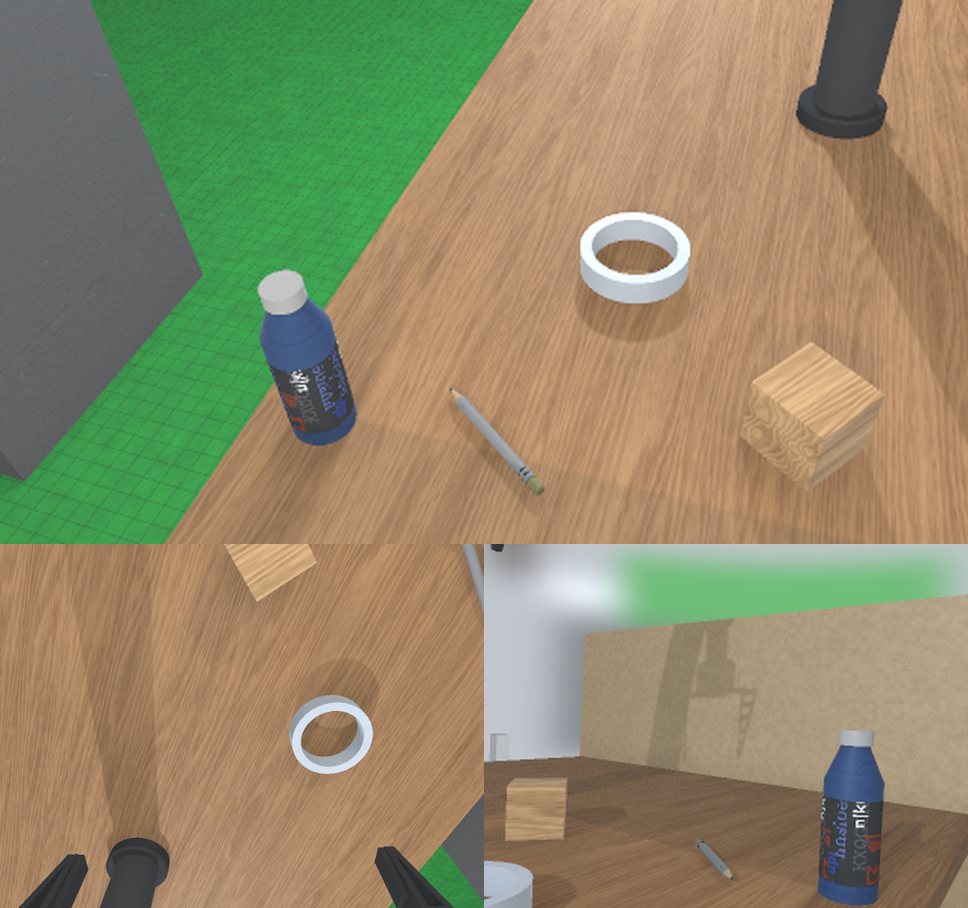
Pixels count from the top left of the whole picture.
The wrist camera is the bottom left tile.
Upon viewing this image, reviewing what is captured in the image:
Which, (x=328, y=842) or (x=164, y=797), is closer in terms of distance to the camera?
(x=164, y=797)

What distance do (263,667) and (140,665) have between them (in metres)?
0.14

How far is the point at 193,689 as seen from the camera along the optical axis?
0.41 m

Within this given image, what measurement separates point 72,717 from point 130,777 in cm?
10.5

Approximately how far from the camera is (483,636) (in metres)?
0.39

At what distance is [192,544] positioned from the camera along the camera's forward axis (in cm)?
33.9

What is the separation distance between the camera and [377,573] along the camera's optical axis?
1.168ft

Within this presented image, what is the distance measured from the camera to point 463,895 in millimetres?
1913

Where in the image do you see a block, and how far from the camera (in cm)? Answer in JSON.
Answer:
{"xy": [269, 550], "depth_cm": 29.0}

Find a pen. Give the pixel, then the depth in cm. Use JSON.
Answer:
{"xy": [475, 568], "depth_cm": 34.9}

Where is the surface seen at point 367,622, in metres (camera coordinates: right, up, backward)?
(0.138, 0.114, -0.377)

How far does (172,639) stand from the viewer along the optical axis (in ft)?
1.24

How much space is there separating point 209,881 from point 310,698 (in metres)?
0.34

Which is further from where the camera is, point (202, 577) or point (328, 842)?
point (328, 842)

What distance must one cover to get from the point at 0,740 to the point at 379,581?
1.585ft

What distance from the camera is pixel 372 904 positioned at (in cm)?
58.0

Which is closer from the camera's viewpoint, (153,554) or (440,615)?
(153,554)

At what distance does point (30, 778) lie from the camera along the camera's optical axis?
1.487 feet

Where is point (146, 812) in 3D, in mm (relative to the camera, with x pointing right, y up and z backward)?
(-134, -121, -483)
